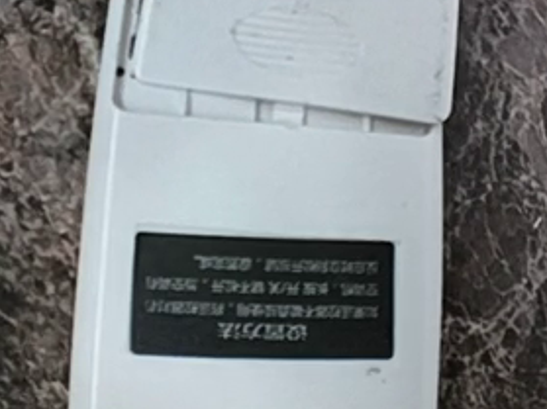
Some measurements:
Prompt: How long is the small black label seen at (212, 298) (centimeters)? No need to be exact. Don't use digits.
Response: Four centimetres.

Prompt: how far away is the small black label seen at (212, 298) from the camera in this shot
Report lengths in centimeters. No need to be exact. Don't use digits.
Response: Nine centimetres.

